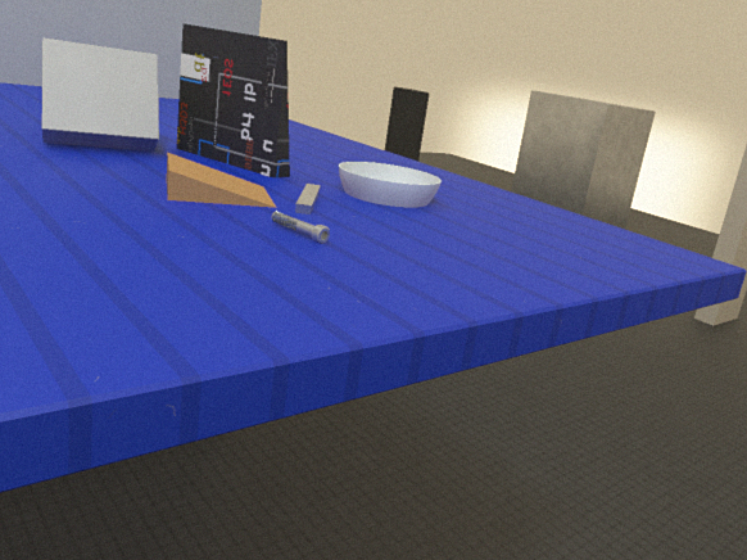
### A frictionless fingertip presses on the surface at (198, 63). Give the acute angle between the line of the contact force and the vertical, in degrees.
90 degrees

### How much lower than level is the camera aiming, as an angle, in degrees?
19 degrees

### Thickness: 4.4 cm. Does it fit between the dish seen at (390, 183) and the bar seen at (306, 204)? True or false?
false

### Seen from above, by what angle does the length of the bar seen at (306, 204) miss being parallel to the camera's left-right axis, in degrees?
90 degrees

